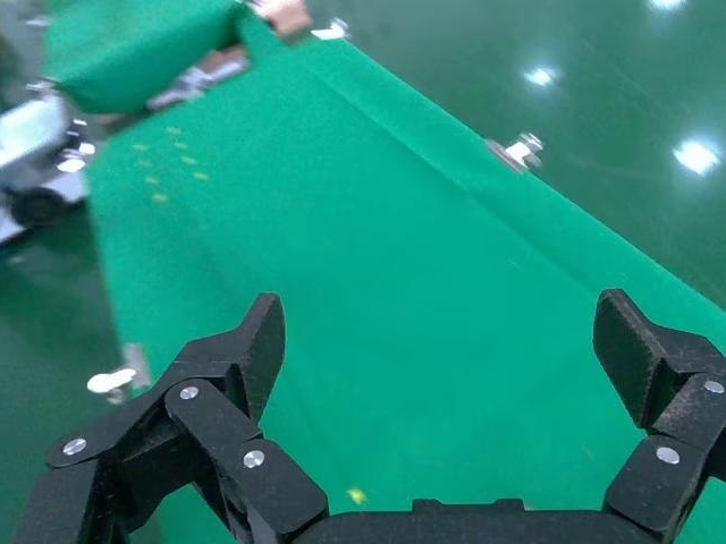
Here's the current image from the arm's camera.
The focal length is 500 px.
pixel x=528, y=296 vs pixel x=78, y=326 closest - Pixel x=528, y=296.
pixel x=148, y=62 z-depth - 1.352 meters.
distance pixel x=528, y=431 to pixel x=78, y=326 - 1.552 meters.
